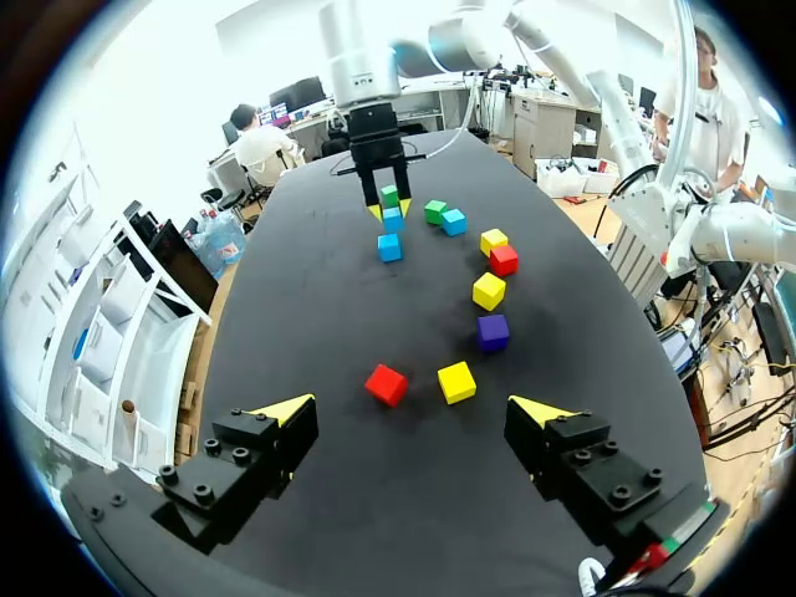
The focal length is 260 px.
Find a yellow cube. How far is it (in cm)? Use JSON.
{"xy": [457, 382], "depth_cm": 24.6}
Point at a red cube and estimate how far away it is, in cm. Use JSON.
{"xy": [386, 384], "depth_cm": 25.4}
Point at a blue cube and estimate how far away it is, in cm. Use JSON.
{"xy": [388, 241], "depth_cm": 39.0}
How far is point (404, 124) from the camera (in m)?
2.543
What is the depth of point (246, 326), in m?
0.371
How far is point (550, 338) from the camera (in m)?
0.285
